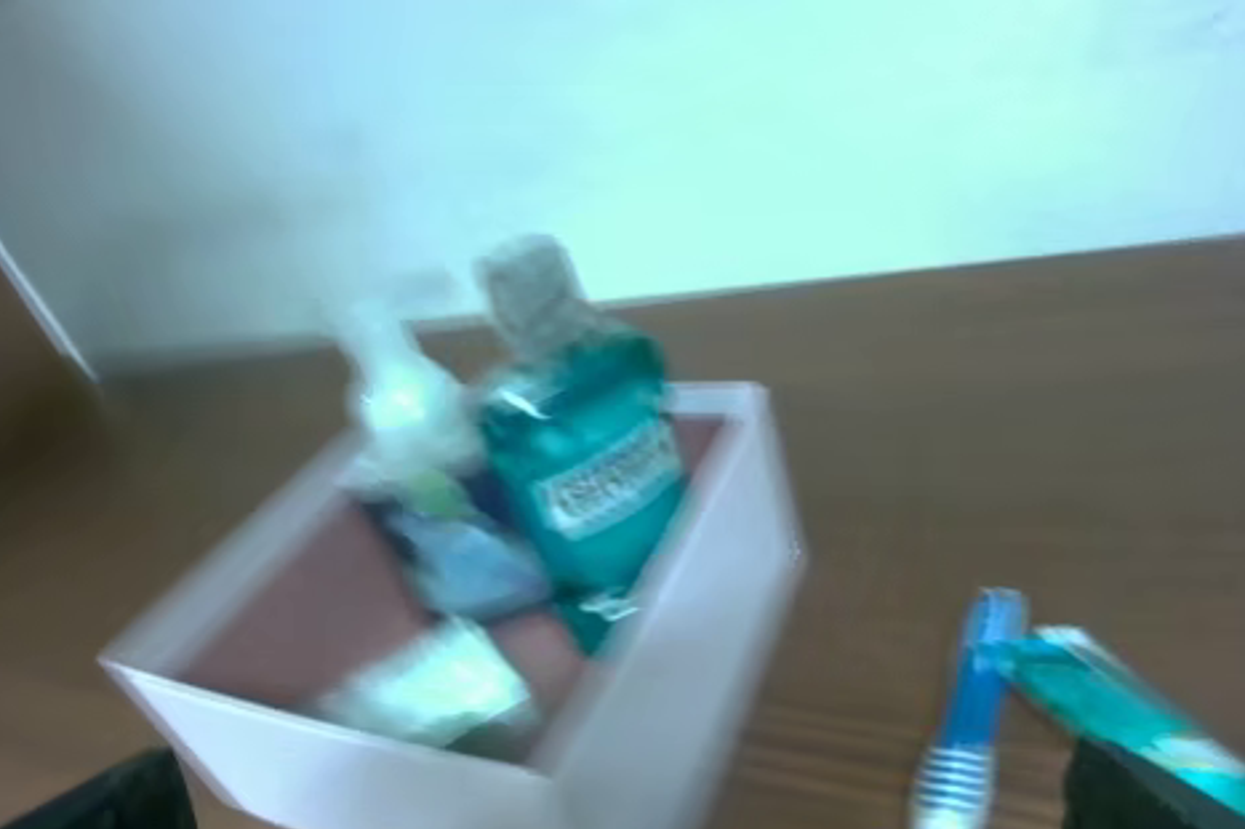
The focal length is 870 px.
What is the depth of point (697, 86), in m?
0.581
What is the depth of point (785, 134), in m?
0.580
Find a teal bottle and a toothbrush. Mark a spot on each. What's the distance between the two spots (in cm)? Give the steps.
Teal bottle: at (577, 427), depth ≈ 31.6 cm
Toothbrush: at (955, 777), depth ≈ 28.1 cm
Difference across the image ≈ 17.0 cm
Depth difference = 31.6 - 28.1 = 3.5 cm
Distance = √(difference across the image² + depth difference²) = √(17.0² + 3.5²) = 17.4 cm
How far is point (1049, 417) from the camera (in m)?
0.430
